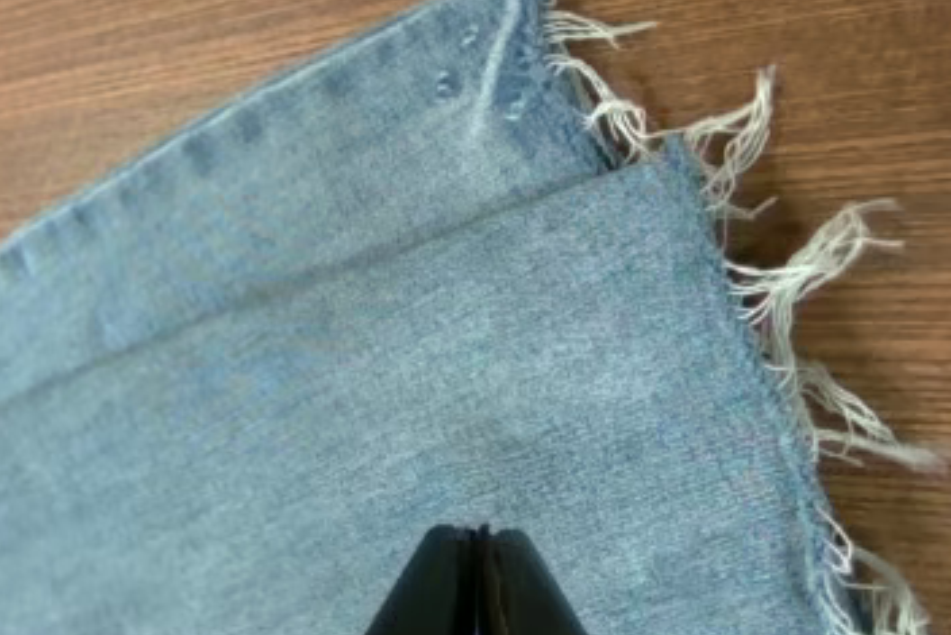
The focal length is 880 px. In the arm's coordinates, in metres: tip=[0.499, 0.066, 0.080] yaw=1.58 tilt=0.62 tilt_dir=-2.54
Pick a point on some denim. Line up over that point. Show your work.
Denim: at (366, 328)
Where the gripper would land: (638, 449)
Offset right in the picture ≈ -0.064 m
Offset up in the picture ≈ 0.024 m
Picture right, in the arm's axes = (cos(yaw), sin(yaw)) = (cos(1.58), sin(1.58)) = (-0.009, 1.000)
Picture up, in the arm's axes = (-sin(yaw), cos(yaw)) = (-1.000, -0.009)
Move = offset right × picture right + offset up × picture up = -0.064 × (-0.009, 1.000) + 0.024 × (-1.000, -0.009) = (-0.023, -0.064) m
New position = tip + move = (0.499, 0.066) + (-0.023, -0.064) = (0.476, 0.002) m
Distance to move = √((-0.023)² + (-0.064)²) = 0.068 m
Lined up before the move (within 0.02 m)? 0.068 ≥ 0.02, so no
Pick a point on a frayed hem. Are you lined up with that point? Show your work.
Frayed hem: at (871, 609)
Where the gripper would land: (638, 449)
Offset right in the picture ≈ 0.043 m
Offset up in the picture ≈ -0.026 m
Picture right, in the arm's axes = (cos(yaw), sin(yaw)) = (cos(1.58), sin(1.58)) = (-0.009, 1.000)
Picture up, in the arm's axes = (-sin(yaw), cos(yaw)) = (-1.000, -0.009)
Move = offset right × picture right + offset up × picture up = 0.043 × (-0.009, 1.000) + (-0.026) × (-1.000, -0.009) = (0.026, 0.043) m
New position = tip + move = (0.499, 0.066) + (0.026, 0.043) = (0.525, 0.109) m
Distance to move = √(0.026² + 0.043²) = 0.050 m
Lined up (within 0.02 m)? 0.050 ≥ 0.02, so no
